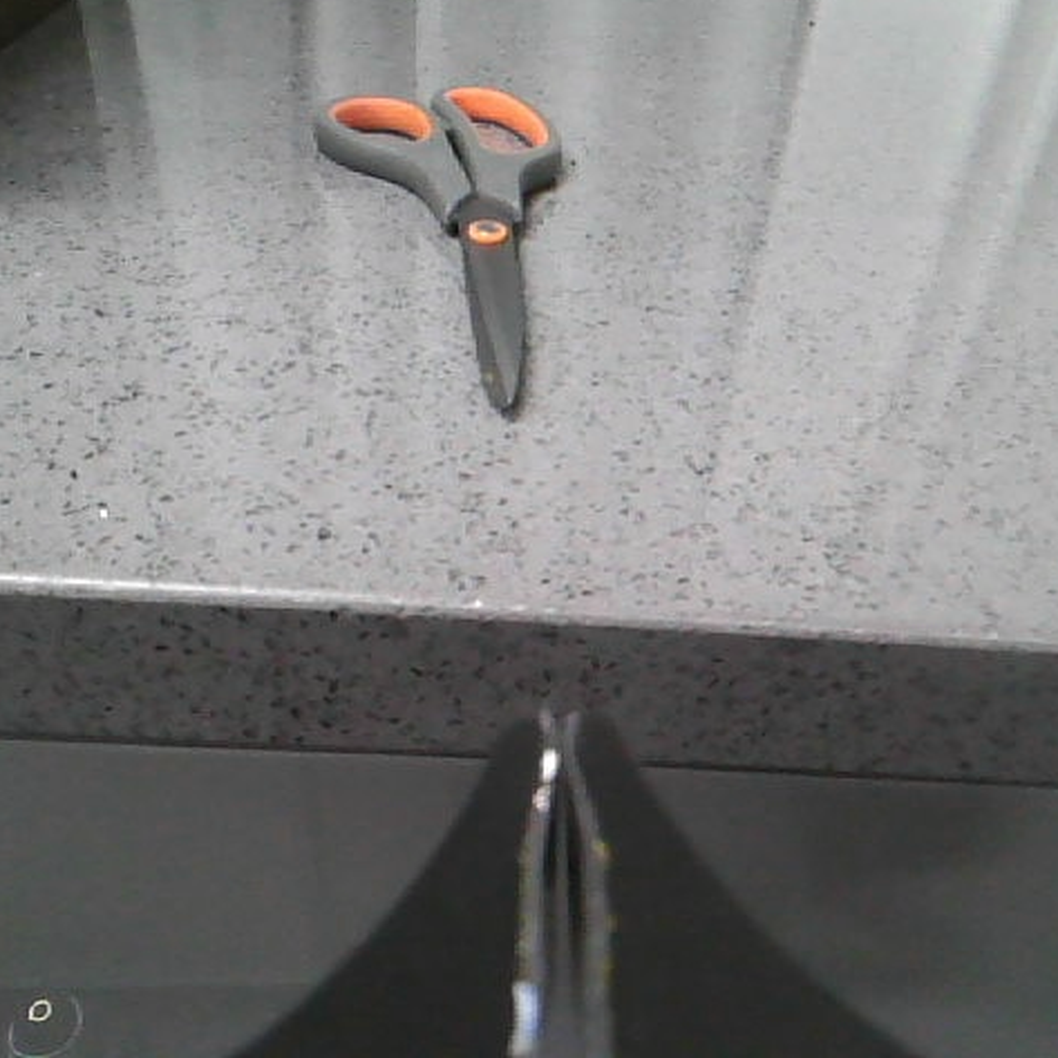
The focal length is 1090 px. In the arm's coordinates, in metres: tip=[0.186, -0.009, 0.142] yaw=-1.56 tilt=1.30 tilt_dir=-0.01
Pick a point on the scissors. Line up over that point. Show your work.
Scissors: at (473, 173)
Going straight down, the gripper lands at: (549, 999)
Error right in the picture ≈ -0.020 m
Error up in the picture ≈ 0.258 m
Picture right, in the arm's axes = (cos(yaw), sin(yaw)) = (cos(-1.56), sin(-1.56)) = (0.011, -1.000)
Picture up, in the arm's axes = (-sin(yaw), cos(yaw)) = (1.000, 0.011)
Move = error right * picture right + error up * picture up = -0.020 * (0.011, -1.000) + 0.258 * (1.000, 0.011) = (0.258, 0.023) m
New position = tip + move = (0.186, -0.009) + (0.258, 0.023) = (0.444, 0.014) m
Distance to move = sqrt(0.258^2 + 0.023^2) = 0.259 m
Lined up already (within 0.02 m)? 0.259 >= 0.02, so no
